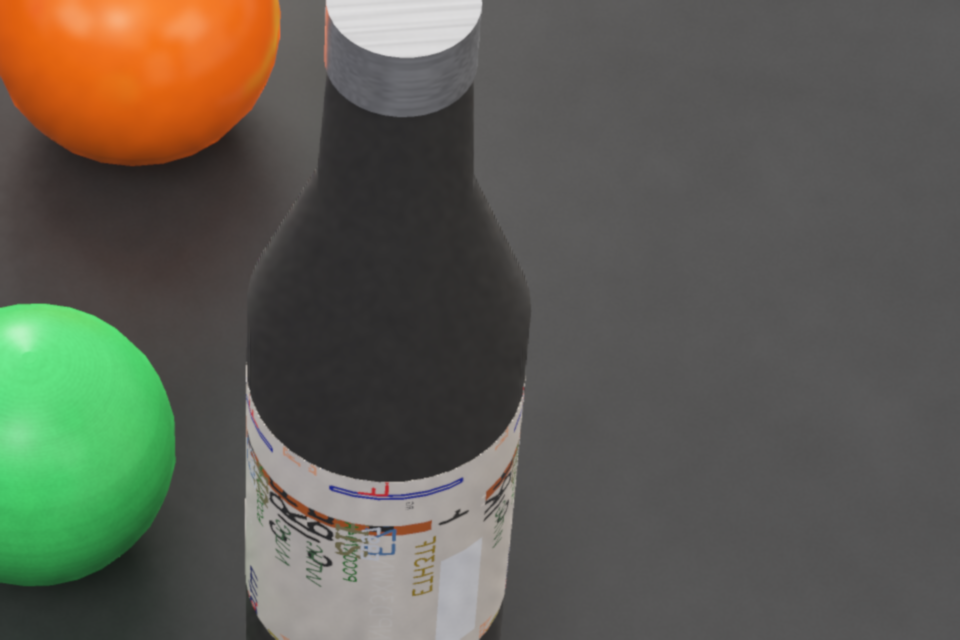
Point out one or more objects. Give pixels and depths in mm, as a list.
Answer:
- bottle (386, 354): 801 mm

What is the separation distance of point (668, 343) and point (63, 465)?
0.18m

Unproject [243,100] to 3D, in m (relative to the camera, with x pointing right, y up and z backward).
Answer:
(-0.060, 0.056, -1.003)

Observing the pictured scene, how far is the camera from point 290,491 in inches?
33.12

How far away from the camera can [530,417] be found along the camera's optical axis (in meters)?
0.98

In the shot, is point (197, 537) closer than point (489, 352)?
No

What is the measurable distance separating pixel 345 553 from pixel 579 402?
0.15 metres

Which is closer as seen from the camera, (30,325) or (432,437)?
(432,437)

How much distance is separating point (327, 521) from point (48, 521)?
0.09 meters

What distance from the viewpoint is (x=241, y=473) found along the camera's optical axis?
0.97 m

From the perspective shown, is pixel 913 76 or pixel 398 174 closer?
pixel 398 174

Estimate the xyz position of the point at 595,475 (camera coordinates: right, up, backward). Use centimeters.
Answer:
(2.9, -3.9, -97.3)

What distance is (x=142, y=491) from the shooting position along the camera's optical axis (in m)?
0.91

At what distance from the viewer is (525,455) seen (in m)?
0.98

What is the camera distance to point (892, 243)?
3.363 feet

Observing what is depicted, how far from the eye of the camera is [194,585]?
947 mm

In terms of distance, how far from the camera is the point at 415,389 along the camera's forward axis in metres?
0.81

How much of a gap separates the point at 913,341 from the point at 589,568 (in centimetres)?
11.2
